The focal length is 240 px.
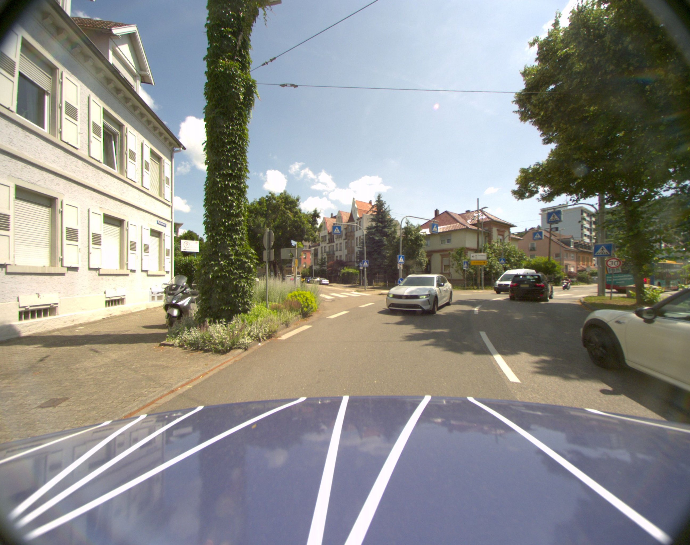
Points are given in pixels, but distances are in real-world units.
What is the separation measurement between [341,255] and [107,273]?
181 ft

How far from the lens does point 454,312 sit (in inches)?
377

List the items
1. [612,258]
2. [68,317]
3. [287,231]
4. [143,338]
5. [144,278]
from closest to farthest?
[143,338], [68,317], [144,278], [612,258], [287,231]

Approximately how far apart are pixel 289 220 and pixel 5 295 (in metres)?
22.8

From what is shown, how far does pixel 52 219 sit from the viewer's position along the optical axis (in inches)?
259

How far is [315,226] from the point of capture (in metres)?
31.1

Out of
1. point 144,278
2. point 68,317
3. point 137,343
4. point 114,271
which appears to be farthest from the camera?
point 144,278

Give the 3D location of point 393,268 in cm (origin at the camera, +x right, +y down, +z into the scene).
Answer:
(635, -93, 3249)

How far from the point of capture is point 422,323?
7686 mm

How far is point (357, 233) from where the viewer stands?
5417 centimetres

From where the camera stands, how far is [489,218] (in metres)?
31.7

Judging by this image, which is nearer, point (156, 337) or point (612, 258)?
point (156, 337)

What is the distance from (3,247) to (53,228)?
1.37m

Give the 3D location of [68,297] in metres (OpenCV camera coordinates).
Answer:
(-8.03, 0.63, 6.99)

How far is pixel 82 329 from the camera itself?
715 cm

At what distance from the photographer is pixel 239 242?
5.90 metres

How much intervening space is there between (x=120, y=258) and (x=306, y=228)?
18.0 meters

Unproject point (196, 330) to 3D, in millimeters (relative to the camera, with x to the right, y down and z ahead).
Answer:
(-3404, 1242, 5495)

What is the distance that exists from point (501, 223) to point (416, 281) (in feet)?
96.3

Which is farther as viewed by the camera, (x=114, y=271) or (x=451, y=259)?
(x=451, y=259)

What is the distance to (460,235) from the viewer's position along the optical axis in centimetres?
3048

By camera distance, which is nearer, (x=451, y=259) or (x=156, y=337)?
(x=156, y=337)

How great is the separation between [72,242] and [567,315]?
54.3 feet
